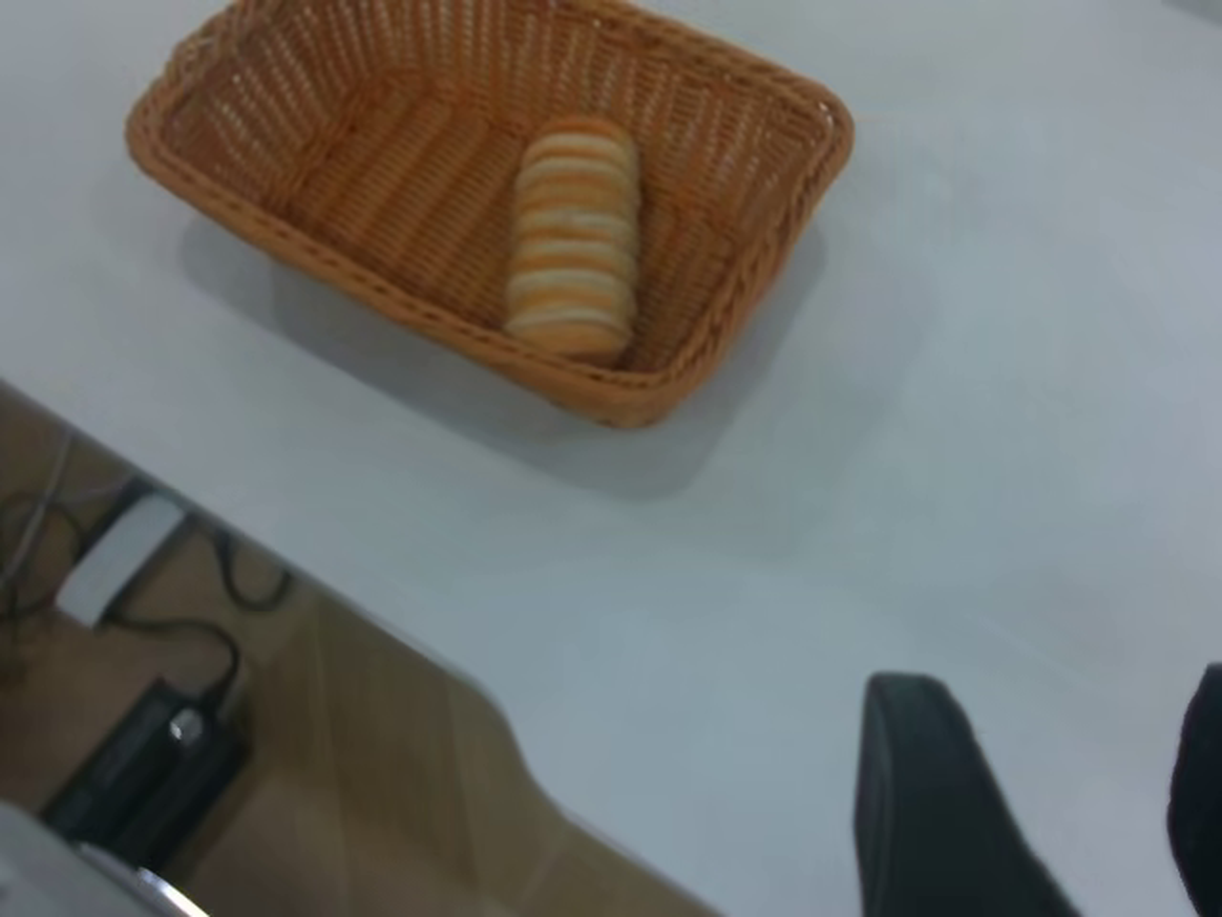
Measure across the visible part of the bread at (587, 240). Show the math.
Real span ≈ 6.0 cm
Edges: (513, 236), (639, 243)
Span in the image = √((639 - 513)² + (243 - 236)²) = 126 px
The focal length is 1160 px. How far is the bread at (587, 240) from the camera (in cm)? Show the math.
Depth = focal length × real span / span in the image = 1160 × 6.0 / 126 = 55.2 cm
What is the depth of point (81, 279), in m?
0.596
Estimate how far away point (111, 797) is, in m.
1.250
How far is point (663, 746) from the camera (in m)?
0.495
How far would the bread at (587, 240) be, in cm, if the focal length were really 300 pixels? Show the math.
Depth = focal length × real span / span in the image = 300 × 6.0 / 126 = 14.3 cm
